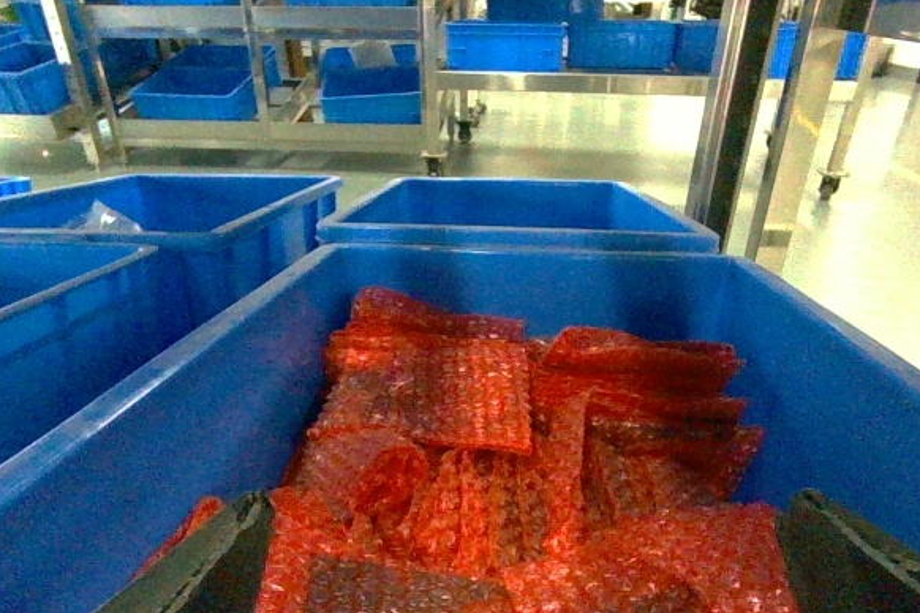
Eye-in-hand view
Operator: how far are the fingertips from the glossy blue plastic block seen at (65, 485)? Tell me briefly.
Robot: approx 0.185 metres
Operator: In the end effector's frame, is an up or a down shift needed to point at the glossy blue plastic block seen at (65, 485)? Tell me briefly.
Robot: Move the gripper down.
